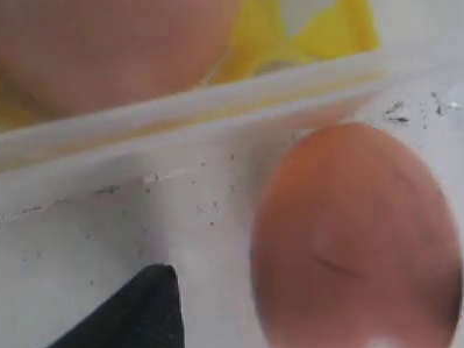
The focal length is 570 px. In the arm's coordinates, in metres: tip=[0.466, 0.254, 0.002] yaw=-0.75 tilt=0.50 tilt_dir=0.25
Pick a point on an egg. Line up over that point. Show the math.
Egg: pixel (355, 264)
Spot straight below the gripper: (323, 305)
Error right in the picture ≈ -0.002 m
Error up in the picture ≈ 0.012 m
Picture right, in the arm's axes = (cos(yaw), sin(yaw)) = (cos(-0.75), sin(-0.75)) = (0.732, -0.682)
Picture up, in the arm's axes = (-sin(yaw), cos(yaw)) = (0.682, 0.732)
Move = error right × picture right + error up × picture up = -0.002 × (0.732, -0.682) + 0.012 × (0.682, 0.732) = (0.007, 0.010) m
Target = tip + move = (0.466, 0.254) + (0.007, 0.010) = (0.473, 0.264) m
Length of the move = √(0.007² + 0.010²) = 0.012 m
Already lined up (within 0.02 m)? 0.012 < 0.02, so yes
